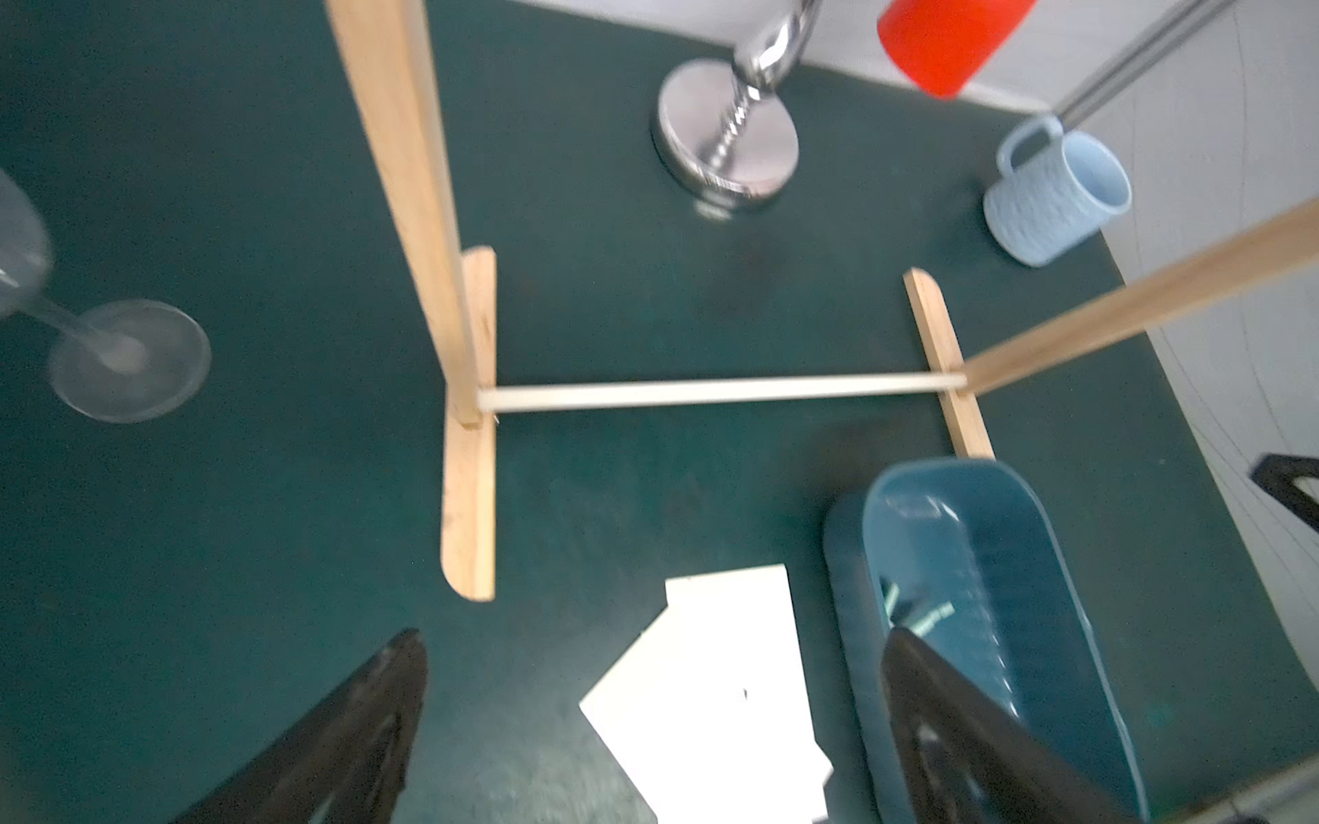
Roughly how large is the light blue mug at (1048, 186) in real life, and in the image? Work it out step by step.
Real span ≈ 14.2 cm
Edges: (1011, 131), (1083, 238)
Span in the image = √((1083 − 1011)² + (238 − 131)²) = 129 px
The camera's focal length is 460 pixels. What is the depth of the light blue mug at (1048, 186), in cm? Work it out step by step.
Depth = focal length × real span / span in the image = 460 × 14.2 / 129 = 50.6 cm
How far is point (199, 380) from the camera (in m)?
0.27
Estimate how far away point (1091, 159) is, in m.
0.49
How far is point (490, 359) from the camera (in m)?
0.31
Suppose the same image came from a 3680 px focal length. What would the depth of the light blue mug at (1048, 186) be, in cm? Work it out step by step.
Depth = focal length × real span / span in the image = 3680 × 14.2 / 129 = 405.1 cm
